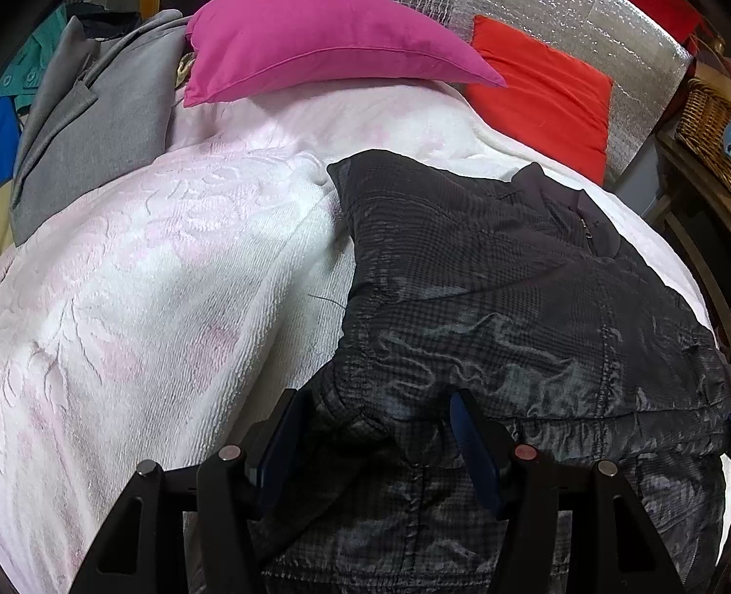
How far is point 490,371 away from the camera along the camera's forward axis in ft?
0.369

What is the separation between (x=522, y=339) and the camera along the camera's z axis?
4.52 inches

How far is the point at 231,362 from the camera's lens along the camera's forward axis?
0.430ft

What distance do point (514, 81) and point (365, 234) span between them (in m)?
0.633

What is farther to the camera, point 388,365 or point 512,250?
point 512,250

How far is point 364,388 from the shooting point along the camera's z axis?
0.365ft

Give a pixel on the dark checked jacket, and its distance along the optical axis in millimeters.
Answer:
(496, 285), 131 millimeters

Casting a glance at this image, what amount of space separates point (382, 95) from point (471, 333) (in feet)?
1.134

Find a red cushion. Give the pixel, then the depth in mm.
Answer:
(544,100), 466 mm

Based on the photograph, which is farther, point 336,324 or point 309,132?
point 309,132

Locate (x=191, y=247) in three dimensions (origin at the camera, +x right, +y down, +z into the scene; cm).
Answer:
(-12.5, -3.7, 18.7)

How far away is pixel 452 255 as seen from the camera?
142mm

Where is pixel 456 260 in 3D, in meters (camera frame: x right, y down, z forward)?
(0.044, -0.018, 0.140)

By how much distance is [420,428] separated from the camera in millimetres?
110

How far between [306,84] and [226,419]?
15.07 inches

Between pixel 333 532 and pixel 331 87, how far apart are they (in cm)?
42.7

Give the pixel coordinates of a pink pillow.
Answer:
(326, 42)

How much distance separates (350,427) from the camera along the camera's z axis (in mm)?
109

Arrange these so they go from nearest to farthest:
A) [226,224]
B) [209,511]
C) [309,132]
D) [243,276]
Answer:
[209,511] → [243,276] → [226,224] → [309,132]

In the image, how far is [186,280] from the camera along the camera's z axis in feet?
0.556
